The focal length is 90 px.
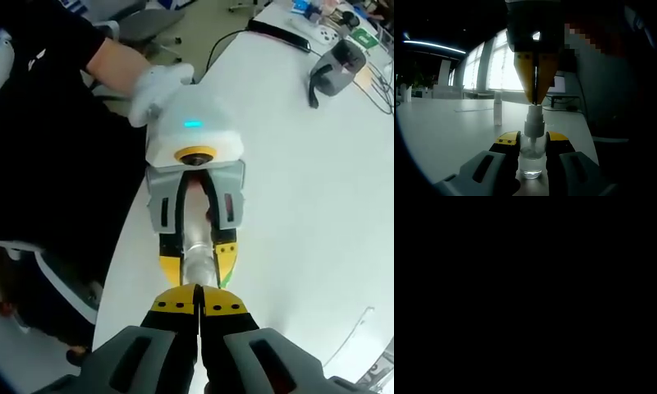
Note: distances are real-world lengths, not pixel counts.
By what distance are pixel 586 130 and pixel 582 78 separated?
832 millimetres

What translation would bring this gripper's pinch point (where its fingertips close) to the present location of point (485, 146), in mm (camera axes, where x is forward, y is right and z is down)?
(25, -91, 64)

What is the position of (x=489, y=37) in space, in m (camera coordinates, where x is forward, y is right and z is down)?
(2.235, -1.236, -1.836)

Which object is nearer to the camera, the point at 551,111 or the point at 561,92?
the point at 551,111

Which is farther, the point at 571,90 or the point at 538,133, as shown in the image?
the point at 571,90

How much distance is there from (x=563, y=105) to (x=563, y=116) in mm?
452

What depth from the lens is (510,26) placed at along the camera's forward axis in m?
0.075

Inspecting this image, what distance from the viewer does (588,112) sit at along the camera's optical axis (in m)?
0.816

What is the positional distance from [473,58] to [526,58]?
358.5 centimetres

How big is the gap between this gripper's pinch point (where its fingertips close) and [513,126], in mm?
191

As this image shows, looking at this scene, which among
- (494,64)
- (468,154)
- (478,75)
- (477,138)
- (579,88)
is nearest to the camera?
(468,154)

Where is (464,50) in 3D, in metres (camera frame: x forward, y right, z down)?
(2.642, -2.713, -1.851)

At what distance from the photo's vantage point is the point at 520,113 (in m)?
0.518

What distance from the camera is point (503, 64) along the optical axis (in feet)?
5.979

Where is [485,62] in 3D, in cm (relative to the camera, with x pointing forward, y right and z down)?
(217.8, -119.2, -88.6)

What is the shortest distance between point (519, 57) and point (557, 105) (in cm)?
89.2

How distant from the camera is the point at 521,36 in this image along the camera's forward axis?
7.9 cm

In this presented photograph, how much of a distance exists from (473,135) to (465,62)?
4278 mm

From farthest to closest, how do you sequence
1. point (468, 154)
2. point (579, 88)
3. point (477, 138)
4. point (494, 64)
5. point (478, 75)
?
point (478, 75) → point (494, 64) → point (579, 88) → point (477, 138) → point (468, 154)

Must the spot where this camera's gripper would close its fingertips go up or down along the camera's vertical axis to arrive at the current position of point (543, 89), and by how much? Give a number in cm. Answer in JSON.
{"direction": "up", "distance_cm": 5.5}

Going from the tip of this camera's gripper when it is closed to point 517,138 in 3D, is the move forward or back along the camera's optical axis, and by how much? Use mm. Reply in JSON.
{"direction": "back", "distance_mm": 35}

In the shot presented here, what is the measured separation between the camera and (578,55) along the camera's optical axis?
90.0 cm

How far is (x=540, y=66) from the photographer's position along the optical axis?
8.2 cm

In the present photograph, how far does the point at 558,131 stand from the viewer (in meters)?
0.263

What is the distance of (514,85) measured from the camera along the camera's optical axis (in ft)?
5.359

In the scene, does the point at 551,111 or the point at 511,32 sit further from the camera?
the point at 551,111

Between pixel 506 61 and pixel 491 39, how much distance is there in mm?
1247
